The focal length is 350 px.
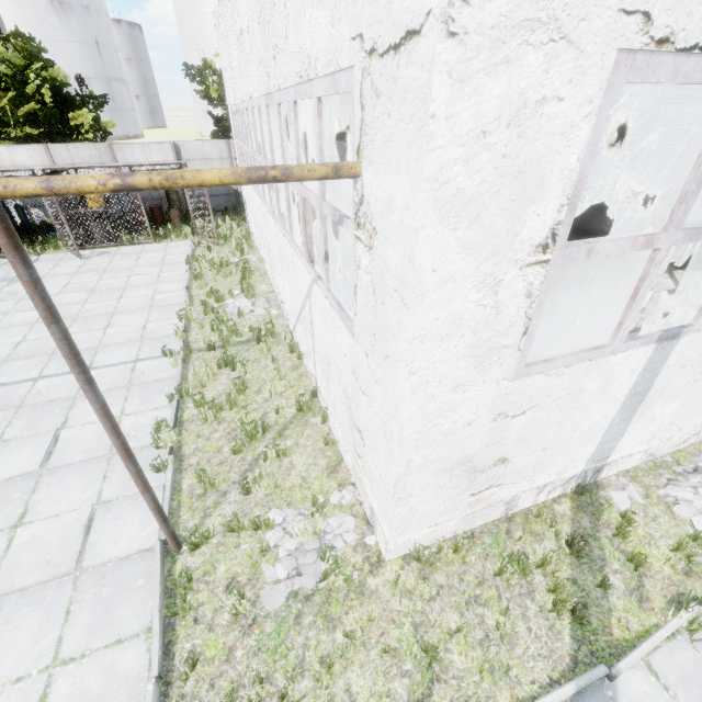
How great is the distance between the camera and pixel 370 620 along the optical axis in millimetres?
4035

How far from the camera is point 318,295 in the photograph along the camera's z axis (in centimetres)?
543

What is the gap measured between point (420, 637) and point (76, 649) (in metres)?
3.83

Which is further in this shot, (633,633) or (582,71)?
(633,633)

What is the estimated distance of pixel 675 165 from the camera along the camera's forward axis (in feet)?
38.5

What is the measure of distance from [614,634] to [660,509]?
7.24ft

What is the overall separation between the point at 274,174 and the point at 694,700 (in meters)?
6.38

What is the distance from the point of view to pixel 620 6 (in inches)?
75.8

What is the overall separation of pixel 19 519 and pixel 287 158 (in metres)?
7.10

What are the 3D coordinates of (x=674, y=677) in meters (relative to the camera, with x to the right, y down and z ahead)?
(3.37, 3.41, 3.67)

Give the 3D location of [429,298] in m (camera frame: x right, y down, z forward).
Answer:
(0.57, -0.38, 2.56)

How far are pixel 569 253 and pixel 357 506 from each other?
170 inches

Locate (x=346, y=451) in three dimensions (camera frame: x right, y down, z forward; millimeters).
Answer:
(-80, 1632, 5707)

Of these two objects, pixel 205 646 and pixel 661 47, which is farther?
pixel 205 646

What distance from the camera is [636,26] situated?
6.61 feet

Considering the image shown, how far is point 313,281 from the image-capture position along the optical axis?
561 cm

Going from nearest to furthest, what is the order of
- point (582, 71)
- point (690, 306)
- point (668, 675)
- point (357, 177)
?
1. point (582, 71)
2. point (357, 177)
3. point (668, 675)
4. point (690, 306)

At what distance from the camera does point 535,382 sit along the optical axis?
3582mm

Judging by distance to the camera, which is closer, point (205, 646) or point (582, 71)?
point (582, 71)

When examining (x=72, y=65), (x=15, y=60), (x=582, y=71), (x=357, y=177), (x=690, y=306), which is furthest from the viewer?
(x=72, y=65)

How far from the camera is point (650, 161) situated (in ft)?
40.7

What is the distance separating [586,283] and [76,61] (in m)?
105

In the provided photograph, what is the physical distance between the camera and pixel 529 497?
508 cm
